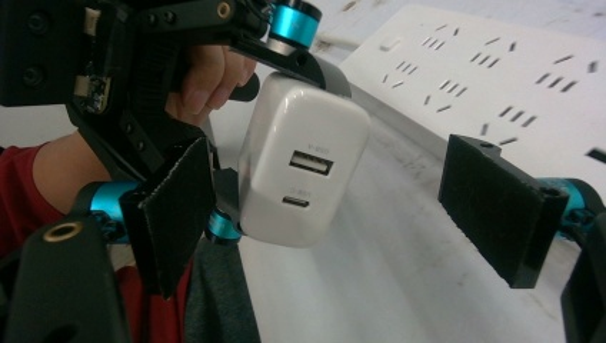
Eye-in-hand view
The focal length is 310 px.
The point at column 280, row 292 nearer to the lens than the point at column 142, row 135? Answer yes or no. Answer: No
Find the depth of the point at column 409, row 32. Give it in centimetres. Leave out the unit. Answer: 23.7
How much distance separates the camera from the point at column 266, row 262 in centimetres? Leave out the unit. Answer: 23.0
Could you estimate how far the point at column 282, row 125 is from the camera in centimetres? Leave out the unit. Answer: 10.0
